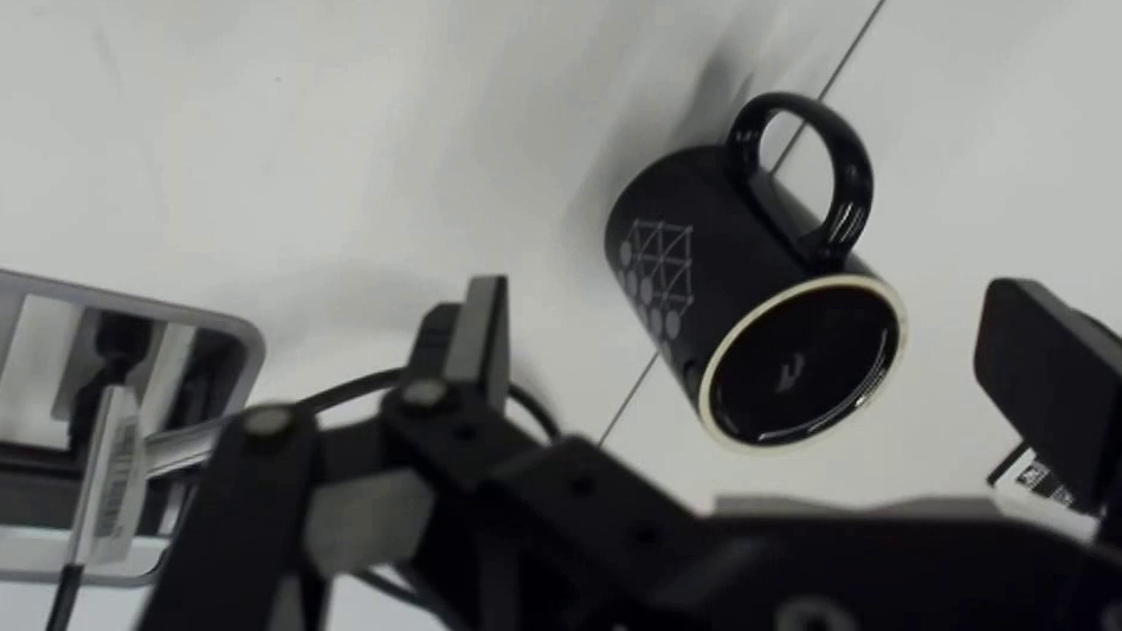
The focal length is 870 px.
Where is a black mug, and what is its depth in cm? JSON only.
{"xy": [728, 283], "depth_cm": 29.7}
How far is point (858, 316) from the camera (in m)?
0.312
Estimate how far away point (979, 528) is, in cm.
9.6
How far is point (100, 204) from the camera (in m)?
0.308
